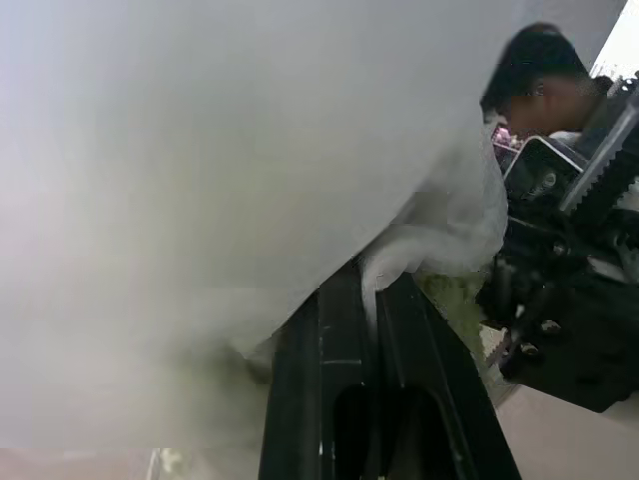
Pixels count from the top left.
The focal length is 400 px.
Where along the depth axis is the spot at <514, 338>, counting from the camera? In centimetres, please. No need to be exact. 11 centimeters
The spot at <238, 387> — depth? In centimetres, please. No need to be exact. 8 centimeters
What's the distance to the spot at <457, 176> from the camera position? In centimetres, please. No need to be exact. 8 centimeters
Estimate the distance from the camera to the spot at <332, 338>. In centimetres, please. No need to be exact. 6 centimeters
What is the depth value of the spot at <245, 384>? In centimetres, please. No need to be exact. 8 centimeters
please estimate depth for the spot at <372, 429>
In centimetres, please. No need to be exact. 6 centimeters
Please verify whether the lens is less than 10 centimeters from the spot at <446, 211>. yes
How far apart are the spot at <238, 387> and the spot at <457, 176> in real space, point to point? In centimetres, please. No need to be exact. 6 centimeters
